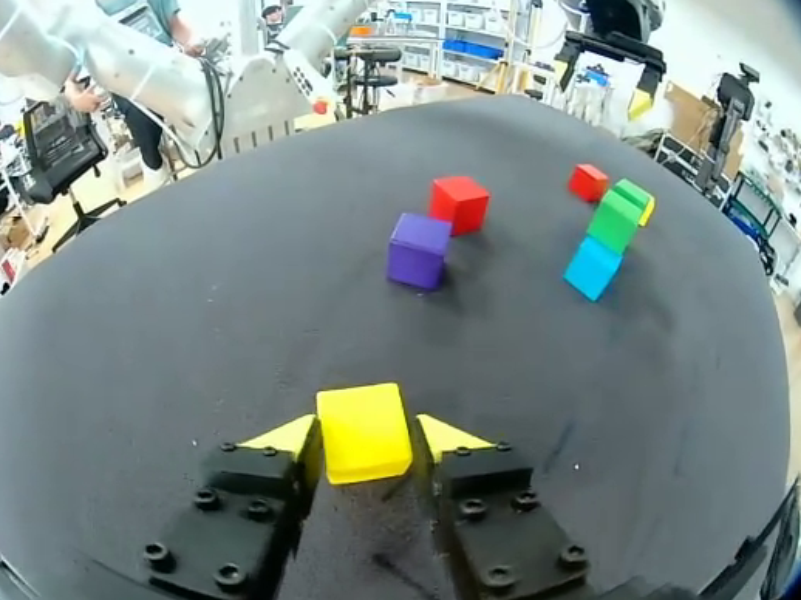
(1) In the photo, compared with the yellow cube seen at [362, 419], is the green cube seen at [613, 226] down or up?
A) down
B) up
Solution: B
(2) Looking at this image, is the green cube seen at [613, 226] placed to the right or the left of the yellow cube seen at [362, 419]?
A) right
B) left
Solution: A
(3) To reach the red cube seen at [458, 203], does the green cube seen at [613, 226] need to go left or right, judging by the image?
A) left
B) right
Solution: A
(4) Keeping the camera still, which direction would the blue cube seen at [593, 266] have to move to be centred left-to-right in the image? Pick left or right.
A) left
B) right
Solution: A
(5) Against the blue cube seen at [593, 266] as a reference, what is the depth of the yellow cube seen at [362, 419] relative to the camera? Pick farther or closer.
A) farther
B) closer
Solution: B
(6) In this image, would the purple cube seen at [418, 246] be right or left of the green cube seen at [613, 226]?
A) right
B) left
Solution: B
